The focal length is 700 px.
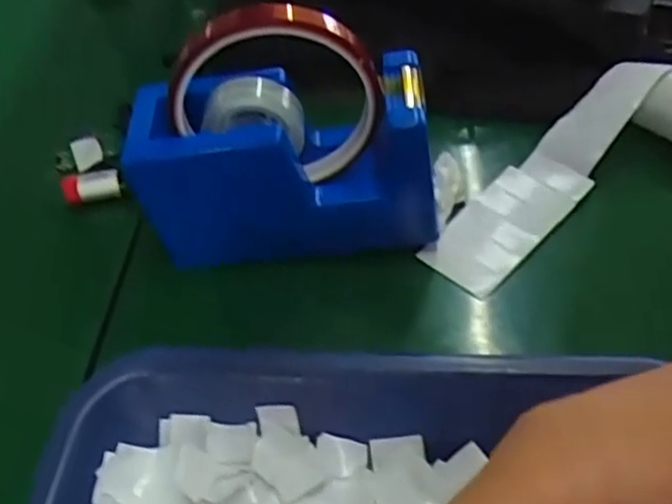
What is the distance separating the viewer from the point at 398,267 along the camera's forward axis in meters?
0.34

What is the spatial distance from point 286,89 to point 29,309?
242 mm

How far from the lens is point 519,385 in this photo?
10.20 inches

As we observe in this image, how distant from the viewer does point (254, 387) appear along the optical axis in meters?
0.27

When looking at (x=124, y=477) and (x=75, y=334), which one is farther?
(x=75, y=334)

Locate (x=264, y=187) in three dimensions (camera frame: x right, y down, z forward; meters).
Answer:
(-0.031, -0.028, 0.302)

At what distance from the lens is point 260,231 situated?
0.32m

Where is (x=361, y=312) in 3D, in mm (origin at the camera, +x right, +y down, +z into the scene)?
(14, 32, 369)

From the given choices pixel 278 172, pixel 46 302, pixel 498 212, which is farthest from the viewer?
pixel 46 302

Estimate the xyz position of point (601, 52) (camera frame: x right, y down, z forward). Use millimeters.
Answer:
(140, -105, 369)

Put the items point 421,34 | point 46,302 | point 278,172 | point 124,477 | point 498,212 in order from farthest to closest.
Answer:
point 46,302
point 421,34
point 498,212
point 278,172
point 124,477

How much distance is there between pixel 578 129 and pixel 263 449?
225 mm

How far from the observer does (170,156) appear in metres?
0.29

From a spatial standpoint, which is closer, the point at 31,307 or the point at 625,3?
the point at 625,3

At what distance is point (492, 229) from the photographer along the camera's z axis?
1.108ft

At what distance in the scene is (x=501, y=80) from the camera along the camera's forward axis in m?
0.38

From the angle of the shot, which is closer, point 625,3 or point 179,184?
point 179,184

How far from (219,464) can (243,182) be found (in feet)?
0.38

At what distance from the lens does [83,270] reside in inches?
16.59

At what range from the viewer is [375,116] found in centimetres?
29.4

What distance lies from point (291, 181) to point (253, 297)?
0.09 metres

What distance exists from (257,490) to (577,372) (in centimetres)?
12.6

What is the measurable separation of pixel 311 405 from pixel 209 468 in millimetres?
45
